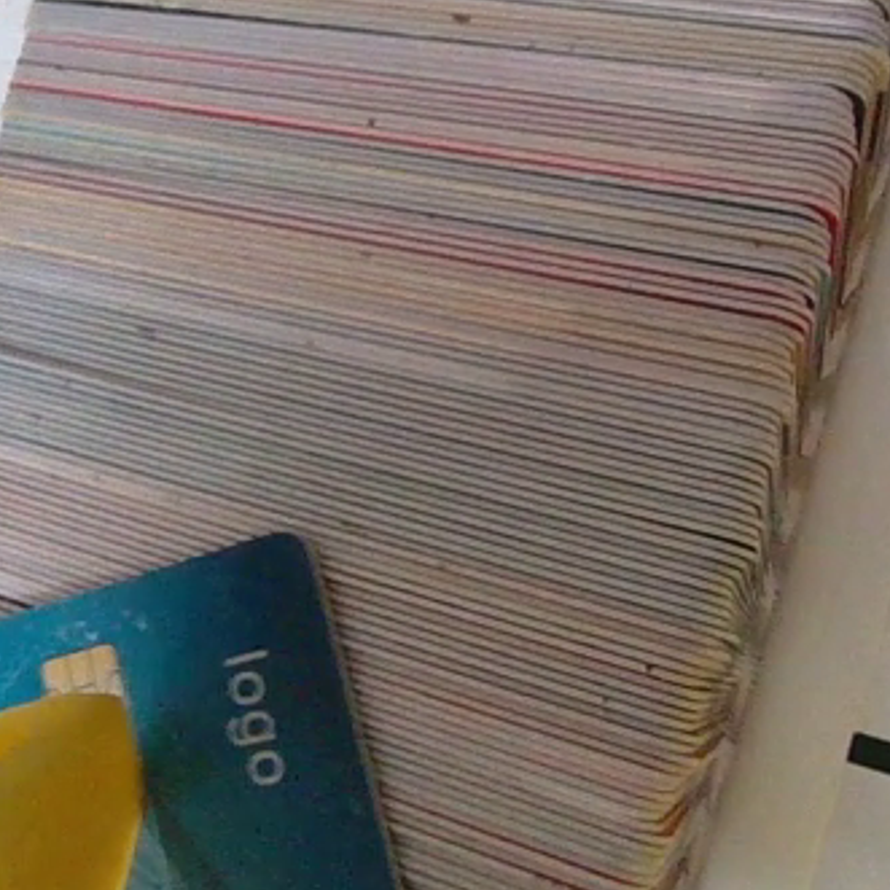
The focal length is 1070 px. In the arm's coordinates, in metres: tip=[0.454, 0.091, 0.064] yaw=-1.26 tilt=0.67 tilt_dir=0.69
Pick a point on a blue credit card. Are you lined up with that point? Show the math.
Blue credit card: at (262, 880)
Spot straight below the gripper: (514, 744)
Gap right in the image ≈ -0.020 m
Gap up in the image ≈ -0.011 m
Image right, in the arm's axes = (cos(yaw), sin(yaw)) = (cos(-1.26), sin(-1.26)) = (0.306, -0.952)
Image up, in the arm's axes = (-sin(yaw), cos(yaw)) = (0.952, 0.306)
Move = gap right × image right + gap up × image up = -0.020 × (0.306, -0.952) + (-0.011) × (0.952, 0.306) = (-0.017, 0.016) m
Target = tip + move = (0.454, 0.091) + (-0.017, 0.016) = (0.437, 0.107) m
Length of the move = √((-0.017)² + 0.016²) = 0.023 m
Lined up (within 0.02 m)? 0.023 ≥ 0.02, so no
